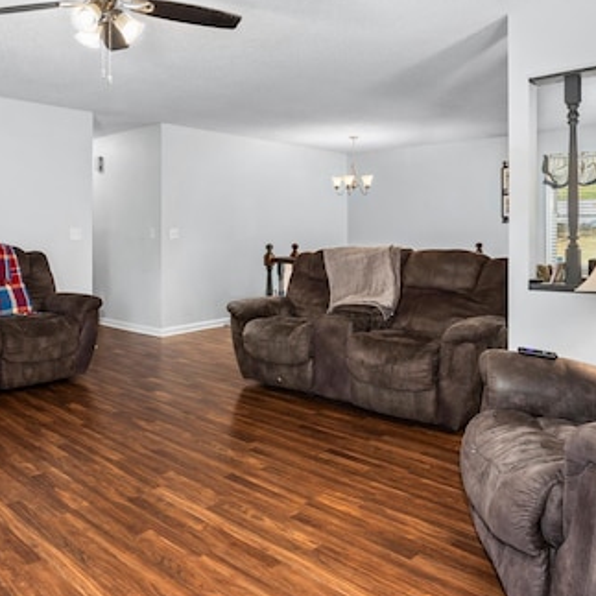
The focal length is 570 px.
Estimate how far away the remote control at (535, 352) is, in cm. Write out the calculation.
Edges: (516, 349), (558, 357)
Physical size across the view ~ 16.9 cm
Size in the image = sqrt((558 - 516)**2 + (357 - 349)**2) = 43 px
Distance from the camera = focal length * physical size / size in the image = 570 * 16.9 / 43 = 224.0 cm
